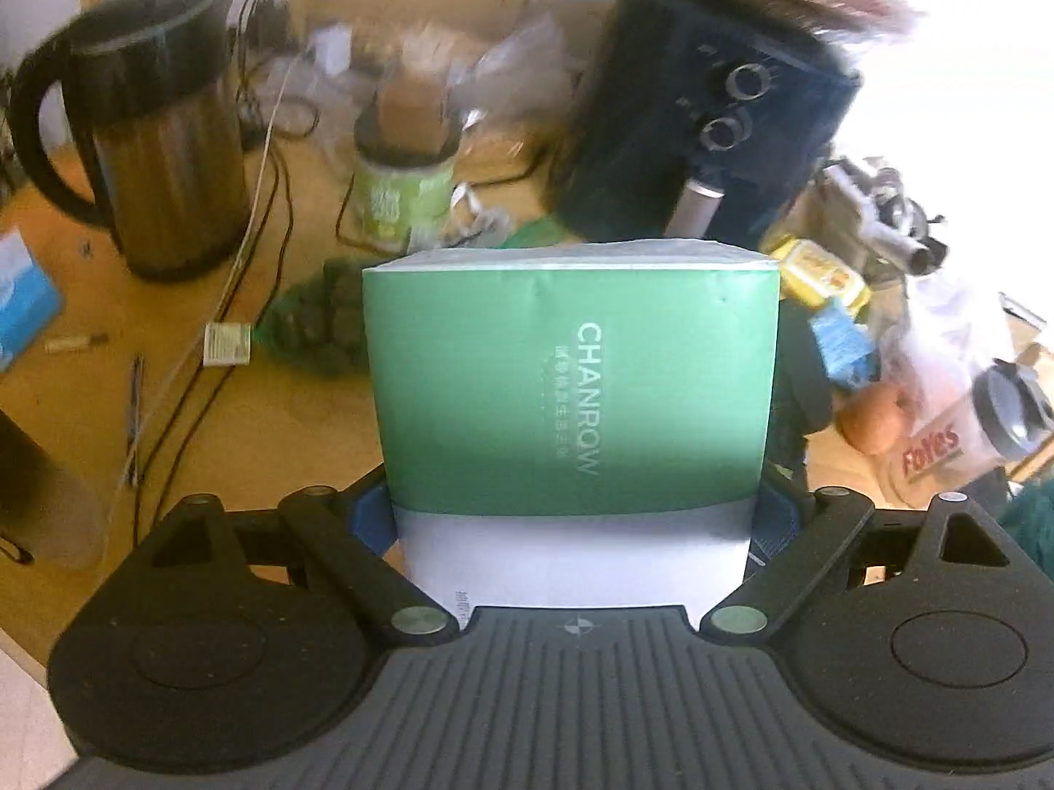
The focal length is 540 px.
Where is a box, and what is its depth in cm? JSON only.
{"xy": [572, 408], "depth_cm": 9.0}
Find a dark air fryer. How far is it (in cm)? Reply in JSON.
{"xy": [713, 105], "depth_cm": 40.2}
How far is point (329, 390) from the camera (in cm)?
39.2
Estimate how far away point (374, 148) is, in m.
0.408
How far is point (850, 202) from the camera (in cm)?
52.7
